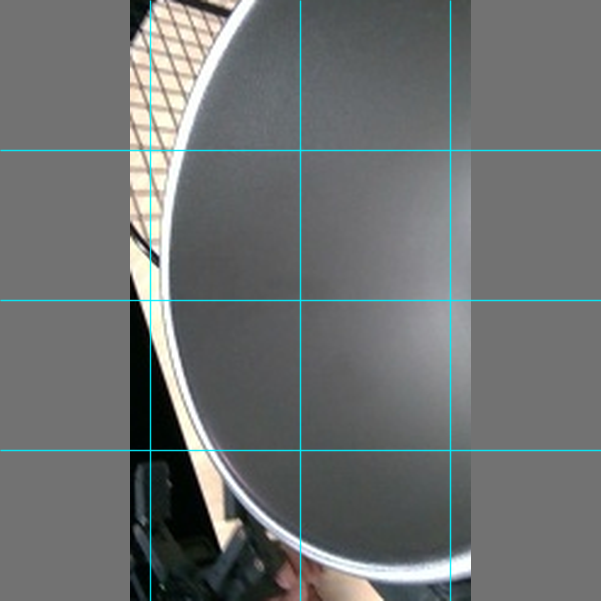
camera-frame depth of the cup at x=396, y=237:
0.118 meters
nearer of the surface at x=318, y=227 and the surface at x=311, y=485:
The surface at x=311, y=485
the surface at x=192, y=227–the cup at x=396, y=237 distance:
0.047 meters
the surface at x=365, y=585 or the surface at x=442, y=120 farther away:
The surface at x=365, y=585
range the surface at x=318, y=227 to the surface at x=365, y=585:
0.352 meters
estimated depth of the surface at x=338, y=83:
0.091 meters
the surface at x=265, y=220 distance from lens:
0.101 meters
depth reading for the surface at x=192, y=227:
0.093 meters
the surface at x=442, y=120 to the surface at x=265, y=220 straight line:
0.038 meters
